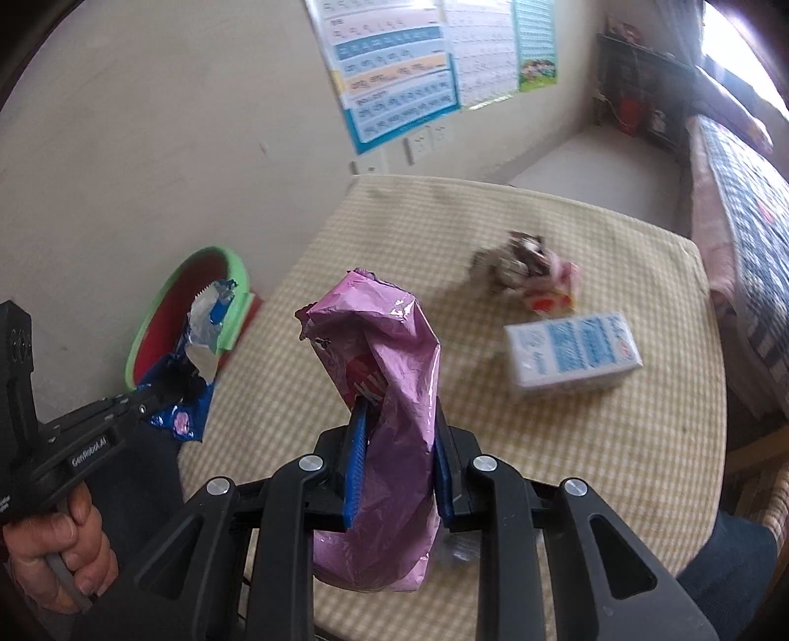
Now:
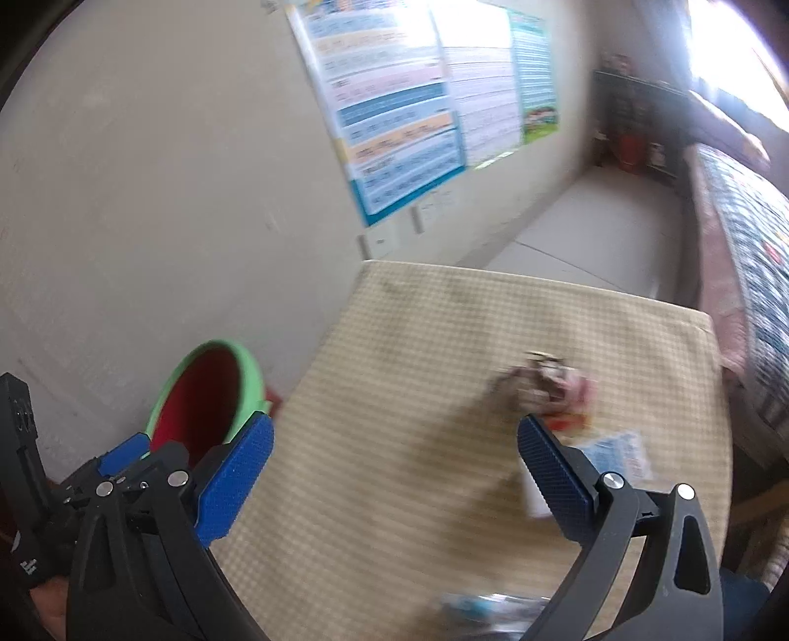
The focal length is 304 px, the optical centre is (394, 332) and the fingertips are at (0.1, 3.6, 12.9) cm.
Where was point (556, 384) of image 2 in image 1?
[537, 258]
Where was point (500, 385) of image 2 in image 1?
[481, 259]
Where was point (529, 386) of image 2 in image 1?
[509, 256]
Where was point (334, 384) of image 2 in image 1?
[319, 274]
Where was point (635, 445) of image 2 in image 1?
[625, 329]
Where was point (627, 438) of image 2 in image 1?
[615, 320]
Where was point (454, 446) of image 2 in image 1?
[439, 326]
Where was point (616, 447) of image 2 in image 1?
[603, 326]
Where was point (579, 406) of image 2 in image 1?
[563, 284]
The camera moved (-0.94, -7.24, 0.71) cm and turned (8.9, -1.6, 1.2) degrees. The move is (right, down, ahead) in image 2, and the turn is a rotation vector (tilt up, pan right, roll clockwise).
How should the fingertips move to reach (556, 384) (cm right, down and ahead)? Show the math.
Match in image 1: (537, 258)
Lens distortion: too large to triangulate
Depth by eye ≈ 22.5 cm
Right of the camera ≈ 13.5 cm
Down from the camera ≈ 4.3 cm
Offset = (right, down, depth) - fingertips = (13.5, 4.3, 22.5) - (0.1, 3.6, 12.9) = (13.4, 0.7, 9.6) cm
Between the fingers? no
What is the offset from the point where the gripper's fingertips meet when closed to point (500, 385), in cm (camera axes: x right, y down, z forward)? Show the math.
Match in image 1: (481, 259)
Lens distortion: too large to triangulate
Depth by eye ≈ 25.3 cm
Right of the camera ≈ 9.3 cm
Down from the camera ≈ 4.6 cm
Offset = (right, down, depth) - fingertips = (9.3, 4.6, 25.3) - (0.1, 3.6, 12.9) = (9.2, 1.0, 12.4) cm
Between the fingers? no
